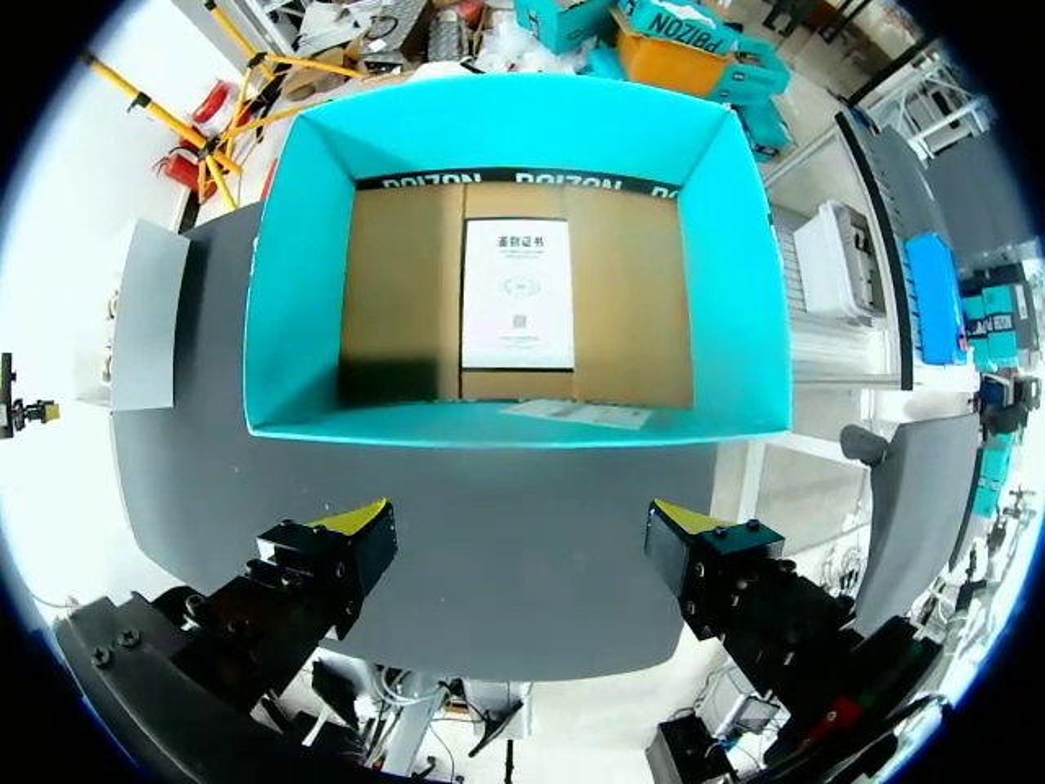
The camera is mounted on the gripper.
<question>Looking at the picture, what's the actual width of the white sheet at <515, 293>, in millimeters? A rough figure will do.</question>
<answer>The real width of the white sheet at <515, 293> is roughly 112mm.</answer>
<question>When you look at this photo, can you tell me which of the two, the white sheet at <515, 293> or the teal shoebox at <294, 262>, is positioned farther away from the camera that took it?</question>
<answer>Of the white sheet at <515, 293> and the teal shoebox at <294, 262>, the one farther from the camera is the white sheet.</answer>
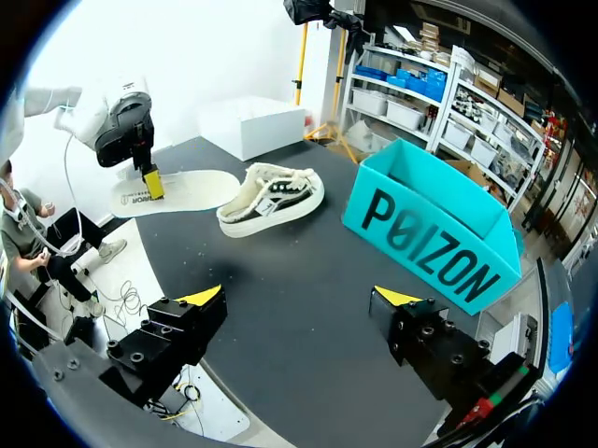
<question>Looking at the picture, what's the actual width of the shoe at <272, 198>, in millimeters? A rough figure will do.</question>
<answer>The real width of the shoe at <272, 198> is roughly 140mm.</answer>
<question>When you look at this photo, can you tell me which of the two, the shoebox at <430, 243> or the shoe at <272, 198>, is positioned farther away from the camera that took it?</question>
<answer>Of the shoebox at <430, 243> and the shoe at <272, 198>, the one farther from the camera is the shoe.</answer>
